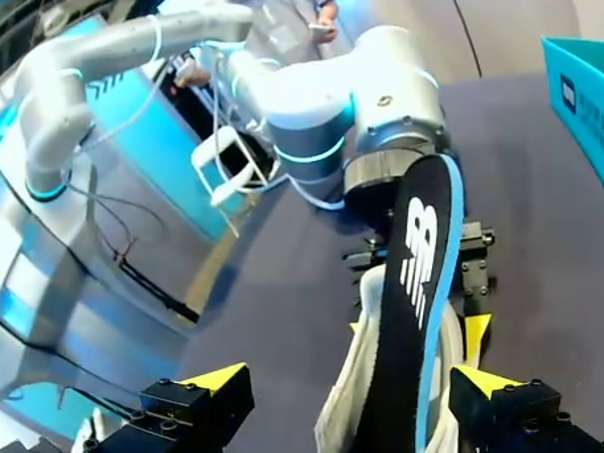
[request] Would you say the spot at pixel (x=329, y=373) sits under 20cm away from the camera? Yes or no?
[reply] No.
